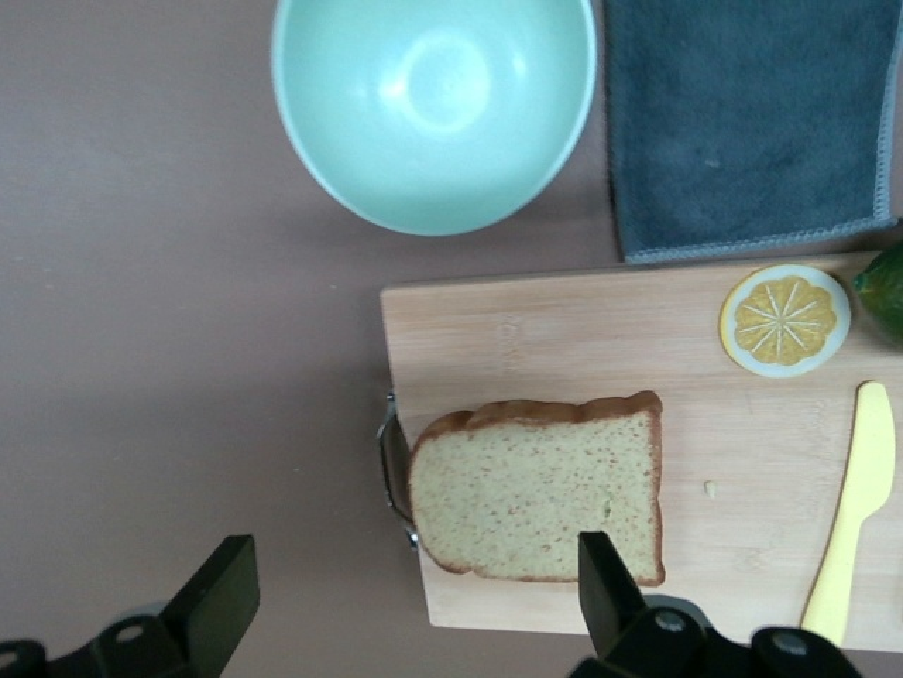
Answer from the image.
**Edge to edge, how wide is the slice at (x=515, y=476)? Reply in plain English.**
The span of the slice at (x=515, y=476) from edge to edge is 5.5 inches.

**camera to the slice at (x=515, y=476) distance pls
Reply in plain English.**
Looking through the camera, the slice at (x=515, y=476) is about 12.1 inches away.

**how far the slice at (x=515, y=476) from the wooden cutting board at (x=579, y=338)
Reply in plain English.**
Taking depth into account, the slice at (x=515, y=476) and the wooden cutting board at (x=579, y=338) are 3.4 inches apart.

